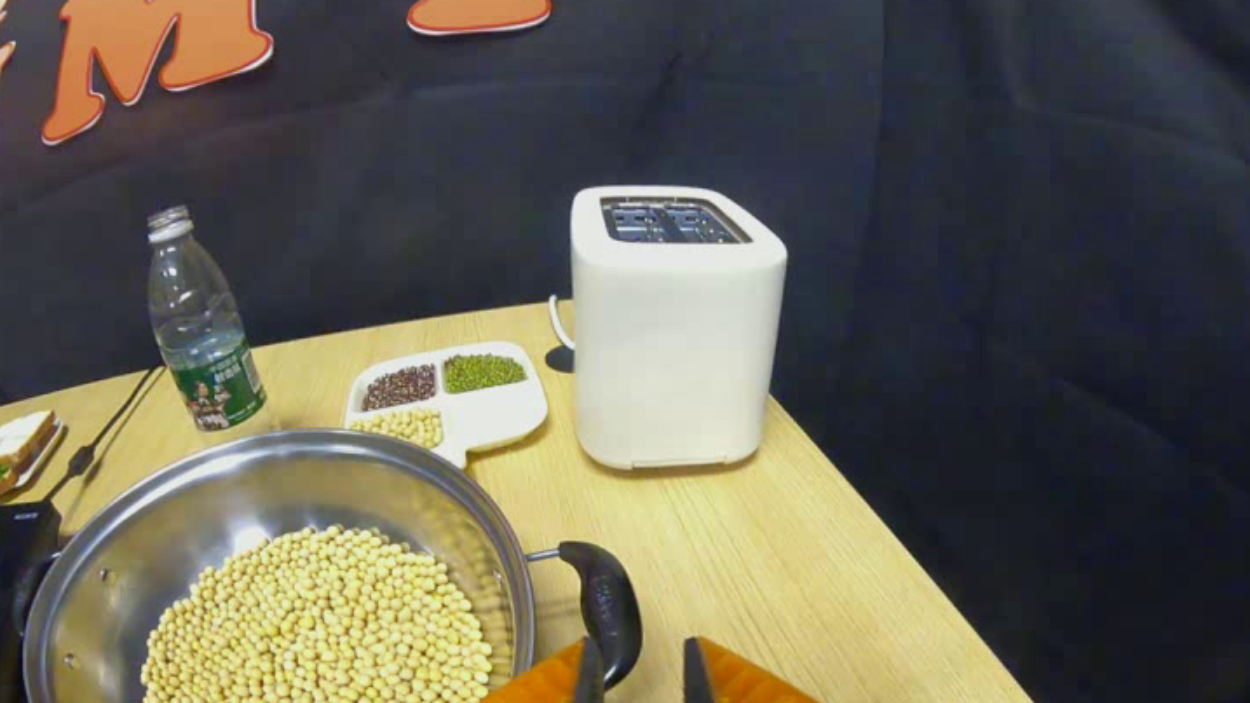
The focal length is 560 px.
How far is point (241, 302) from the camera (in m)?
0.543
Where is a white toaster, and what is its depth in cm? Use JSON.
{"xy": [673, 255], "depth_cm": 27.6}
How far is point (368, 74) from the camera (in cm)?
45.5
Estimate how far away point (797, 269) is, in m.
0.738
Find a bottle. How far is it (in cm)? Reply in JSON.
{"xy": [192, 302], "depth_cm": 25.9}
